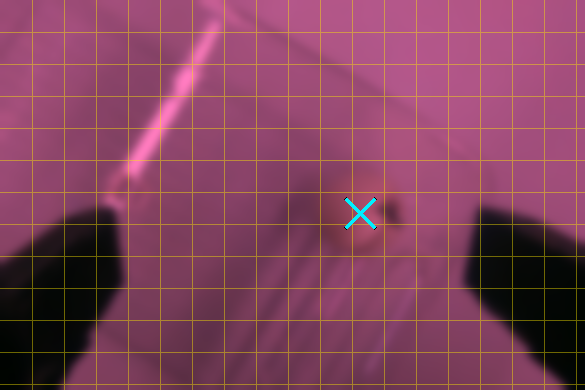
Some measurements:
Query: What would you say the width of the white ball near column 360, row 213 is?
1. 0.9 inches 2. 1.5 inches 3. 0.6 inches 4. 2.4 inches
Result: 2
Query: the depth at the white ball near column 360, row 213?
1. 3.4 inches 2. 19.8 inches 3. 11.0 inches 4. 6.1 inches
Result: 4
